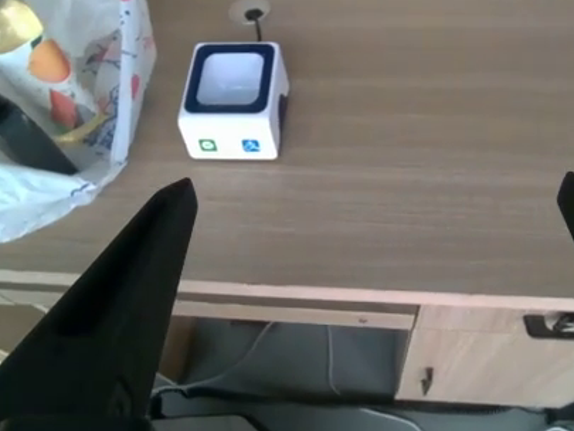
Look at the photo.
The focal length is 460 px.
1. depth from camera for pixel (295, 129)
I need it in centimetres. Digits only.
51.9
2. Find the distance between pixel (362, 367) and the camera. I need it in centimetres. Digits only.
105.0
3. Pixel (252, 403) and pixel (84, 109): which is further from the camera?
pixel (252, 403)
4. Pixel (510, 275) — depth in centimetres? Digits only.
39.7
5. distance camera pixel (3, 280)
I need it in centimetres. Digits only.
49.4
6. How far is pixel (226, 409) from pixel (510, 275) in centimetres? Digits only.
83.0
